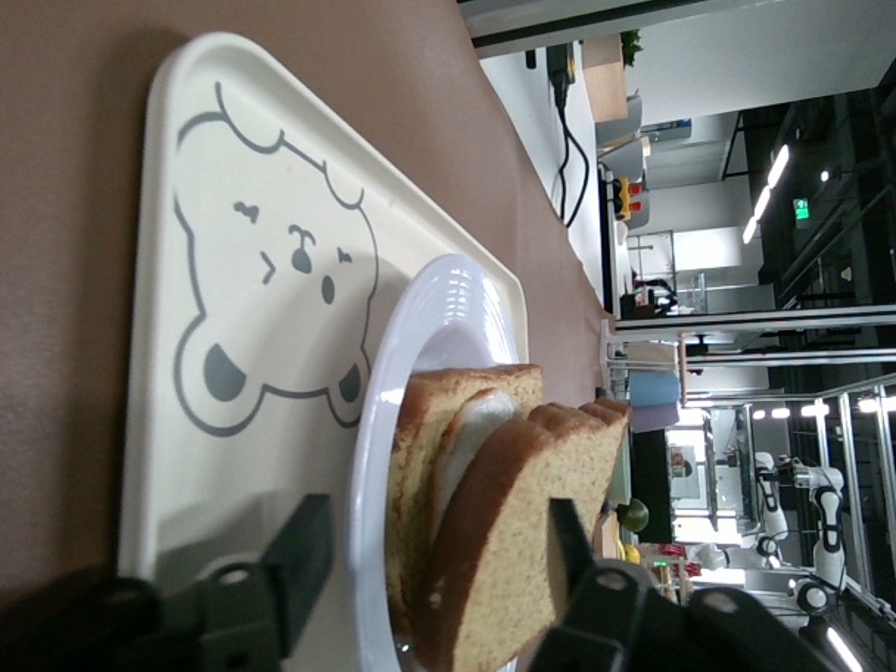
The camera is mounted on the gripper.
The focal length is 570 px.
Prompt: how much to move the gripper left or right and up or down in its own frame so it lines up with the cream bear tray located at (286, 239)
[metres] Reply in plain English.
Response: The in-plane displacement from the gripper axis to the cream bear tray located at (286, 239) amounts to 0.054 metres left and 0.089 metres up.

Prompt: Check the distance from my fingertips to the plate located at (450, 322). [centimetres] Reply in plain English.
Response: The Euclidean distance from the gripper fingertips to the plate located at (450, 322) is 10.8 centimetres.

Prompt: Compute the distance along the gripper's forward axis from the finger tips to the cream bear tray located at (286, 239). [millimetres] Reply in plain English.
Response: In the gripper's forward direction, the gap from the tips to the cream bear tray located at (286, 239) measures 37 millimetres.

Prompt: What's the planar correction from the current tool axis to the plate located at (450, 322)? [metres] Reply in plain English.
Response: In the gripper frame, pointing the fingers straight at the plate located at (450, 322) calls for a shift of 0.001 metres left and 0.057 metres up.

